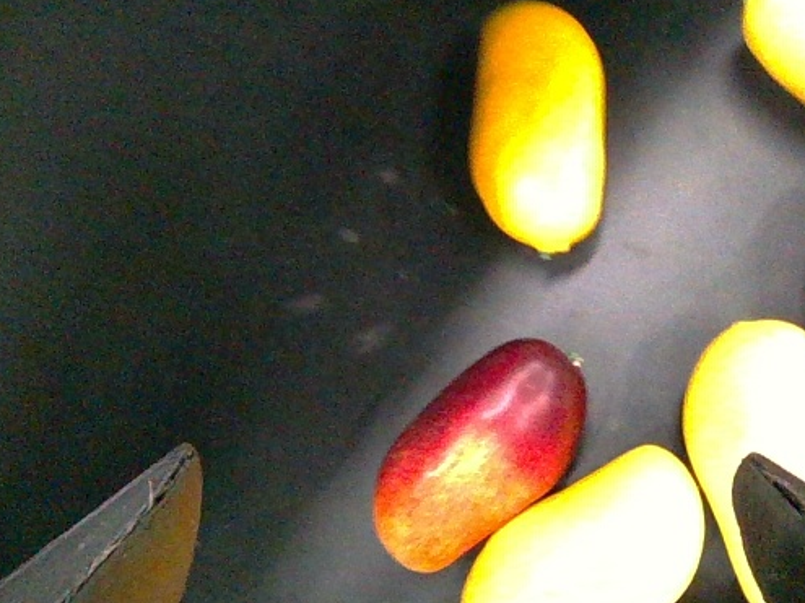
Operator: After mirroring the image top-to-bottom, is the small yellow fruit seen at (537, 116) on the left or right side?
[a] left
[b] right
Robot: b
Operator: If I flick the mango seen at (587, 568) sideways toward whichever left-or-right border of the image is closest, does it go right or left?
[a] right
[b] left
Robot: a
